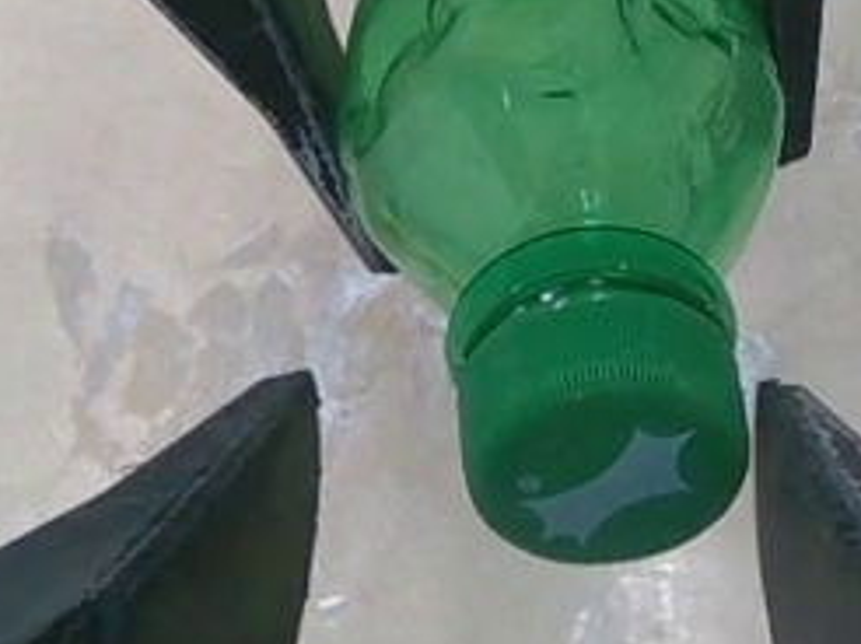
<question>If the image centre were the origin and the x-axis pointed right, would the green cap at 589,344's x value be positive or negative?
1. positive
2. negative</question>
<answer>1</answer>
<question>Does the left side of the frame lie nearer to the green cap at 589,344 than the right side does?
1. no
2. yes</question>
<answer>1</answer>
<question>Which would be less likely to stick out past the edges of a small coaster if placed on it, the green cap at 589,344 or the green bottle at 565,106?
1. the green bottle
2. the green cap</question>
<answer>2</answer>
